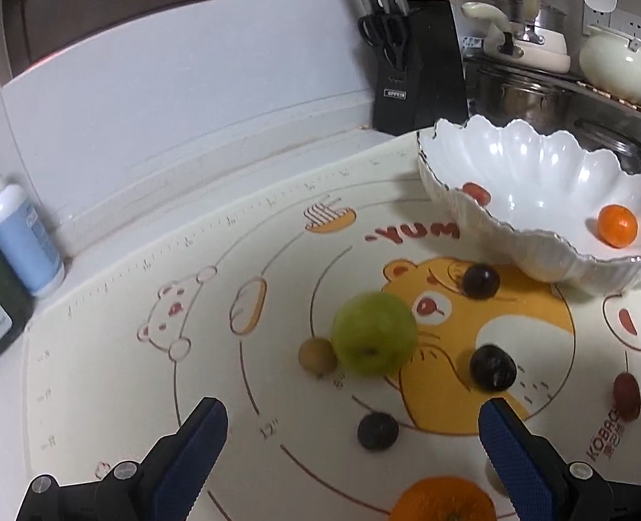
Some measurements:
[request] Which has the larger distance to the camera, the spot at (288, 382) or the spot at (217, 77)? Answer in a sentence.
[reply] The more distant is the spot at (217, 77).
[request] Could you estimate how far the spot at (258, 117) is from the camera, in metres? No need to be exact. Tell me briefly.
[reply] About 0.46 m from the camera.
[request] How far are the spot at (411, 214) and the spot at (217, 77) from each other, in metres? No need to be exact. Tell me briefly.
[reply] 0.31 m
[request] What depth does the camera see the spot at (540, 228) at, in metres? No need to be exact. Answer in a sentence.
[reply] The spot at (540, 228) sits about 0.28 m away.
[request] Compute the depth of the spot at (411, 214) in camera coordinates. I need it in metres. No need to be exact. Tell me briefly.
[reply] 0.32 m or so.
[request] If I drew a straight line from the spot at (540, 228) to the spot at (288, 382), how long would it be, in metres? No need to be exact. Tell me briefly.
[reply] Straight line: 0.27 m.
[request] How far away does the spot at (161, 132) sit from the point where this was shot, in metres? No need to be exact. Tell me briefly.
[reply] Maybe 0.38 m.
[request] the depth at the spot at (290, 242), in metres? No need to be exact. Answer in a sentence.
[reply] The camera is 0.31 m from the spot at (290, 242).
